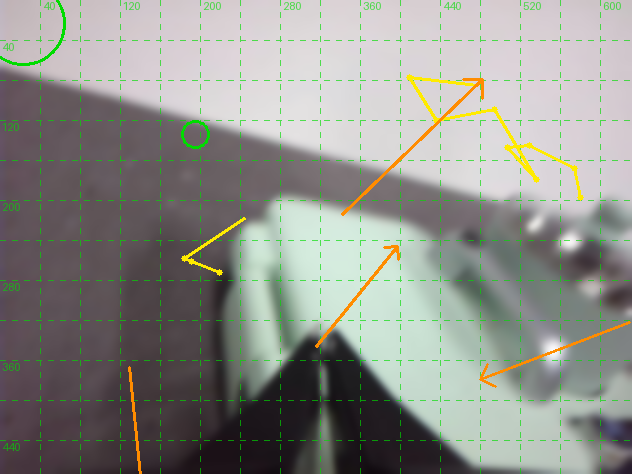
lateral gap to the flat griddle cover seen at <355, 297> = 20 millimetres right
